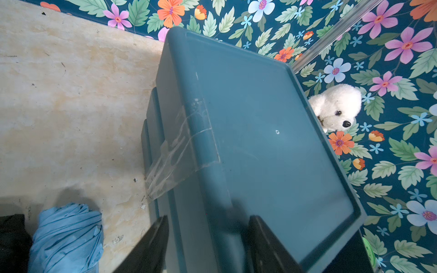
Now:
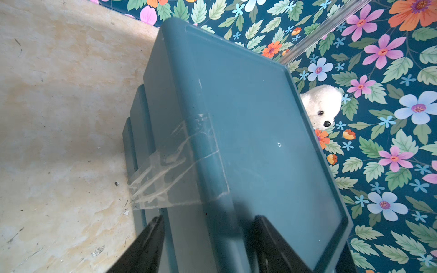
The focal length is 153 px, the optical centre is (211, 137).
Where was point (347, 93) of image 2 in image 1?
[369, 92]
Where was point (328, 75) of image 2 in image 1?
[346, 75]
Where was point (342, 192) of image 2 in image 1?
[374, 201]
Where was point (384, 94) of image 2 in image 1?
[414, 90]
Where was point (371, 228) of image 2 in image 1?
[415, 243]
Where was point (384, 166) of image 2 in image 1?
[423, 170]
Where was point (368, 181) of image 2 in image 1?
[405, 187]
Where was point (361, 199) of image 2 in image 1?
[398, 209]
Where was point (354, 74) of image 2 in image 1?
[376, 72]
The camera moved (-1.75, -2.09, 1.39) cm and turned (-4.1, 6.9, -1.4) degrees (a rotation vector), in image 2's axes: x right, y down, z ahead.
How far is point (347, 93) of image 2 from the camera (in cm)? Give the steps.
Match in image 1: (369, 92)
Lens distortion: small
Without the rotation = (369, 92) rotated by (4.1, -6.9, 1.4) degrees = (339, 89)
Shift in x = 339 − 347 = -8 px, too small to triangulate
Depth ≈ 56.9 cm
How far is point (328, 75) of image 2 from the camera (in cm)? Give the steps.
Match in image 1: (346, 75)
Lens distortion: small
Without the rotation = (346, 75) rotated by (4.1, -6.9, 1.4) degrees = (321, 71)
Shift in x = 321 − 328 = -7 px, too small to triangulate
Depth ≈ 61.1 cm
